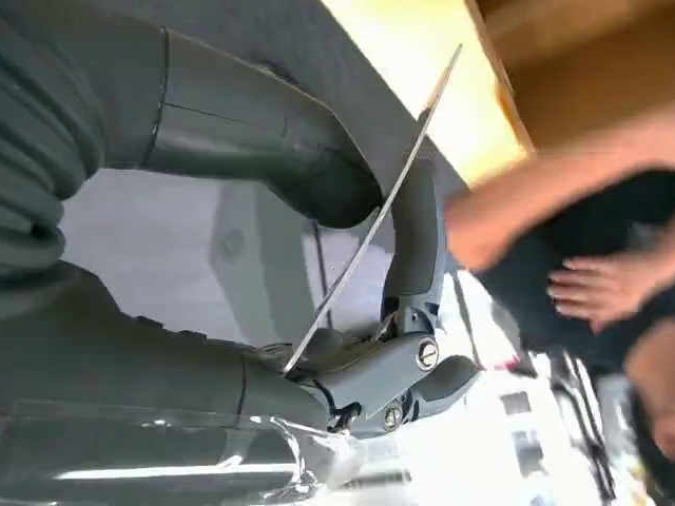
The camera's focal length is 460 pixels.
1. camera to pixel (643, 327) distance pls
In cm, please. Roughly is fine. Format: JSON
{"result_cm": 70}
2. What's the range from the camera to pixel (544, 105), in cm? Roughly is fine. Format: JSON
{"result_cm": 25}
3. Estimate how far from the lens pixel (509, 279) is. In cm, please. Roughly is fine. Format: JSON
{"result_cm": 71}
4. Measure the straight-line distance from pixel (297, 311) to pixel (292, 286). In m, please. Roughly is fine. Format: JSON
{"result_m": 0.07}
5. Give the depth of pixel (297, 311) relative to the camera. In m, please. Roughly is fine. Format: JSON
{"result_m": 1.28}
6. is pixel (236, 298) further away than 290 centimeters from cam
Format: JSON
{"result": false}
